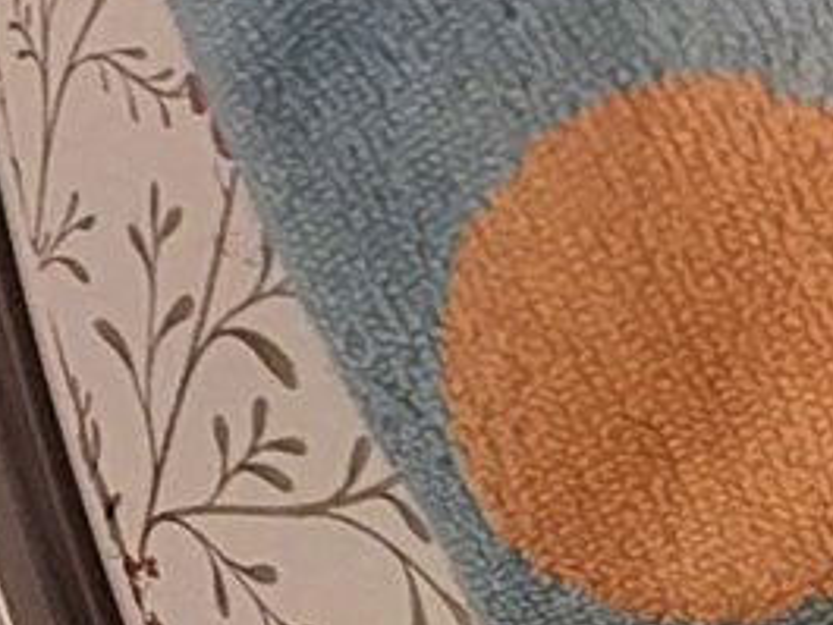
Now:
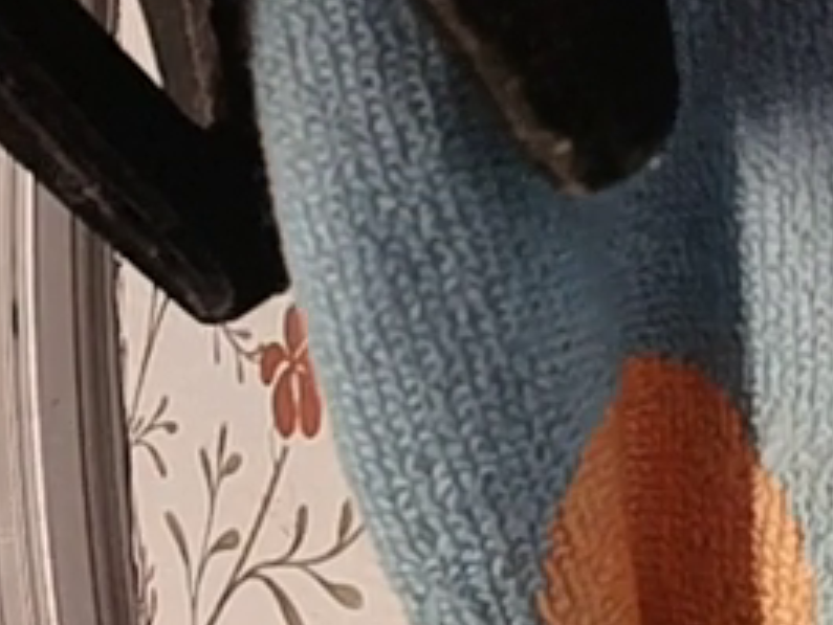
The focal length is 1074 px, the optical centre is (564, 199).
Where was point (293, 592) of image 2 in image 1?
[271, 327]
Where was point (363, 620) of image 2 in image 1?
hidden
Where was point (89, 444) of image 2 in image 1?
out of view
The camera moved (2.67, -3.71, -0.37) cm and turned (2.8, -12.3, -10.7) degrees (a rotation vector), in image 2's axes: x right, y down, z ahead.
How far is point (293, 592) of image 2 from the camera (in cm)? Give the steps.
Same point in image 1: (271, 327)
Lens distortion: too large to triangulate
Depth by eye ≈ 14.2 cm
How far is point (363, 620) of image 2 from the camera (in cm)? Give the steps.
Same point in image 1: hidden, so can't triangulate
Depth by eye ≈ 13.1 cm
